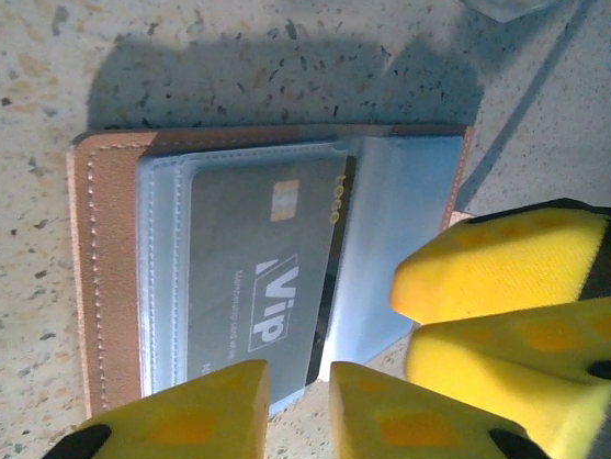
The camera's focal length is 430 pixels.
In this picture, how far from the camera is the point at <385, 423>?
Roughly 6.8 centimeters.
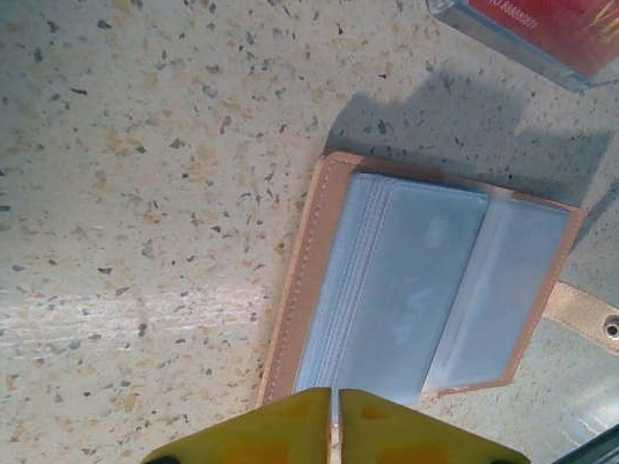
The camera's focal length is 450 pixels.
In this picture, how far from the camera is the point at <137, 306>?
Roughly 12.6 centimeters.
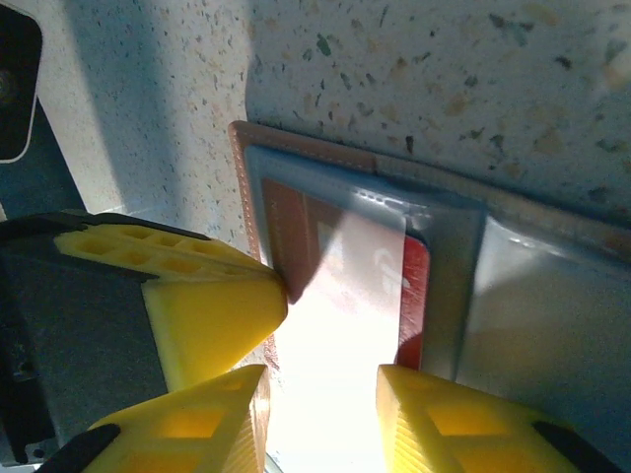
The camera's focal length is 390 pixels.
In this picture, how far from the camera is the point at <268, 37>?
Roughly 9.6 centimeters.
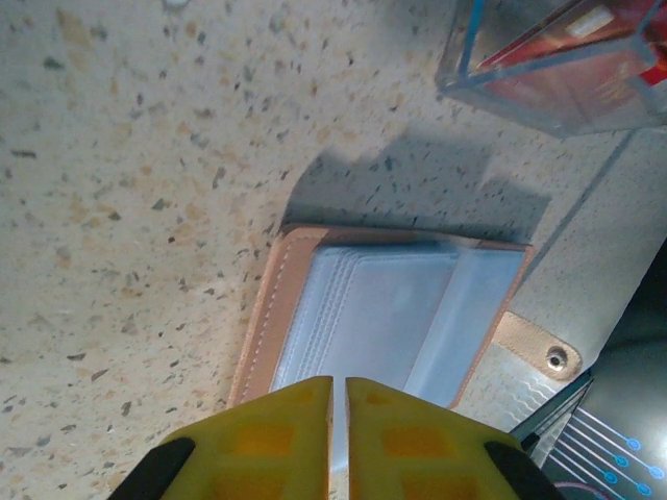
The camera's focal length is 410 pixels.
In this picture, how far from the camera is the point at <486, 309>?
Roughly 20.0 centimeters.
